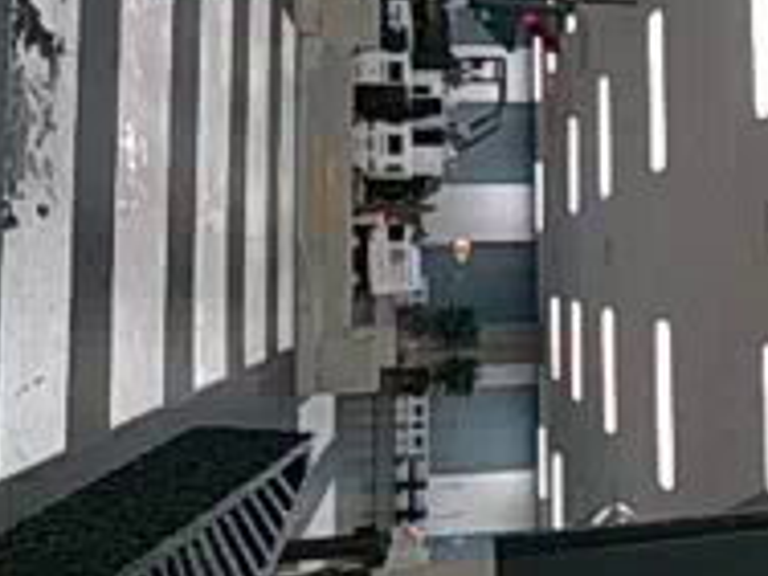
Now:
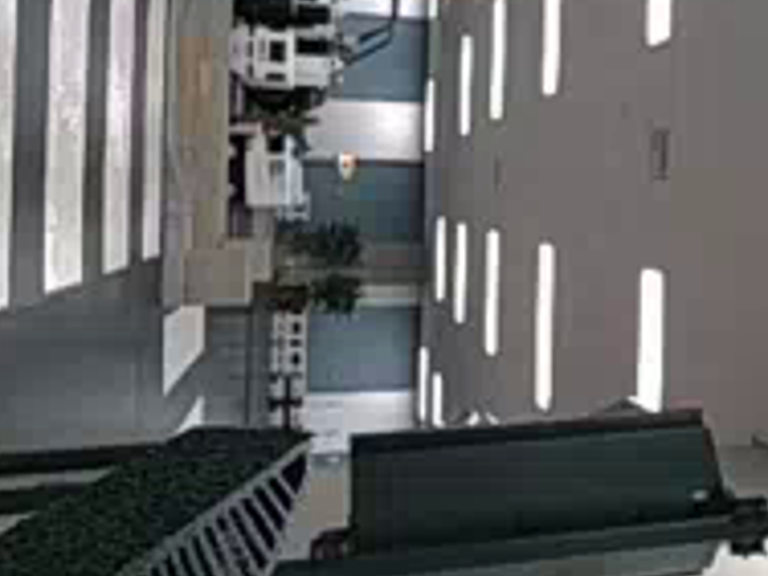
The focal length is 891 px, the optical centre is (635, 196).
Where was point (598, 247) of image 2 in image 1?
[715, 323]
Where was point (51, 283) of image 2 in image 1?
[199, 380]
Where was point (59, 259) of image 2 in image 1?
[206, 356]
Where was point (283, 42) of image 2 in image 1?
[400, 135]
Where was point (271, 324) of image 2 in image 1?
[395, 408]
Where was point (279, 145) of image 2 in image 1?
[399, 233]
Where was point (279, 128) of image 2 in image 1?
[399, 217]
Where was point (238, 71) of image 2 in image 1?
[360, 165]
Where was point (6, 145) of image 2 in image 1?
[160, 252]
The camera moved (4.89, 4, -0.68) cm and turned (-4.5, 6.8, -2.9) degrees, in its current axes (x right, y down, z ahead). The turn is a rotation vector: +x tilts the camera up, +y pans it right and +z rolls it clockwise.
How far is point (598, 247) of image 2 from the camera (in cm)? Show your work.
Same point in image 1: (715, 323)
Lens distortion: small
With the camera's turn undone = (715, 323) rotated by (4.5, -6.8, 2.9) degrees = (604, 253)
Disparity in x = 604 - 598 = 6 px, too small to triangulate
Estimated depth ≈ 558.9 cm
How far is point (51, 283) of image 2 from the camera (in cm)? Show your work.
Same point in image 1: (199, 380)
Lens distortion: small
With the camera's turn undone = (199, 380) rotated by (4.5, -6.8, 2.9) degrees = (58, 292)
Disparity in y = 292 - 283 = 9 px, too small to triangulate
Estimated depth ≈ 367.8 cm
